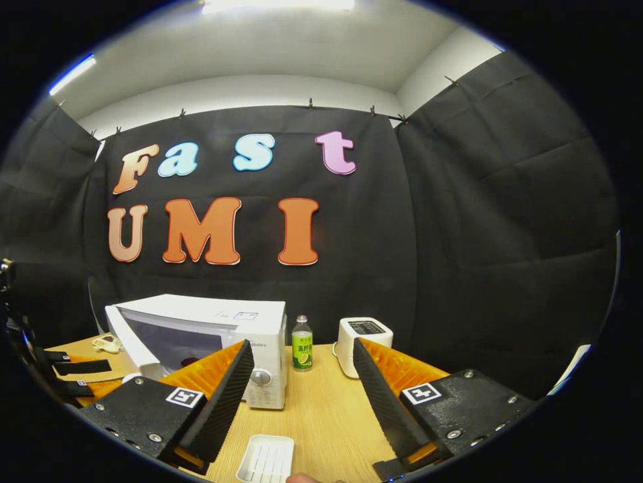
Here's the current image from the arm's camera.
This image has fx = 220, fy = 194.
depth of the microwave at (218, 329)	34cm
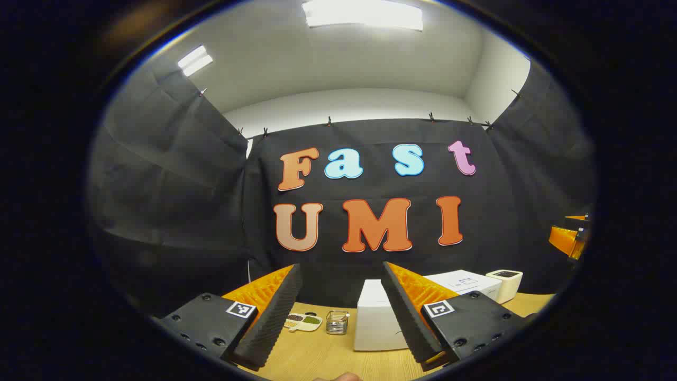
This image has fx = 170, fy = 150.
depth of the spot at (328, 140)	116cm
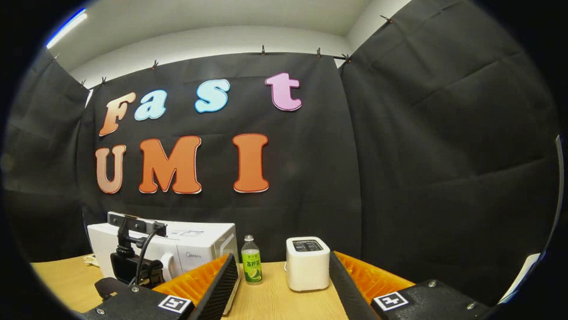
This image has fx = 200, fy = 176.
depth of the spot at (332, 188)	87cm
